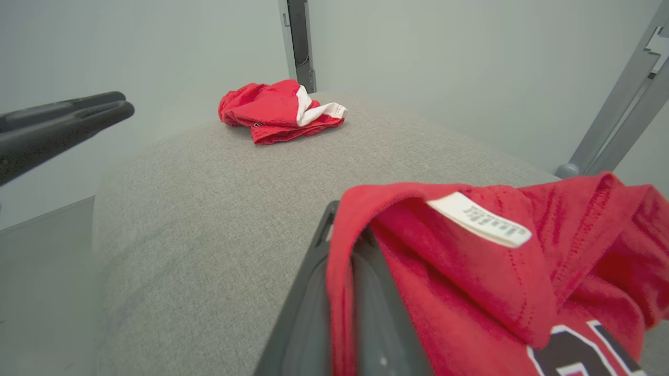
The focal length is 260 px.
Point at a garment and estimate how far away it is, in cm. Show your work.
Position in the image: (275, 108)
Opposite edges: (219, 117), (343, 106)
Size in pixels = √((343 - 219)² + (117 - 106)²) = 124 px
Real size ≈ 19.0 cm
Depth = focal length × real size / size in pixels = 260 × 19.0 / 124 = 39.8 cm
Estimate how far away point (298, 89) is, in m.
0.445
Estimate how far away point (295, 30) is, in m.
1.072
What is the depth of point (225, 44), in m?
0.738
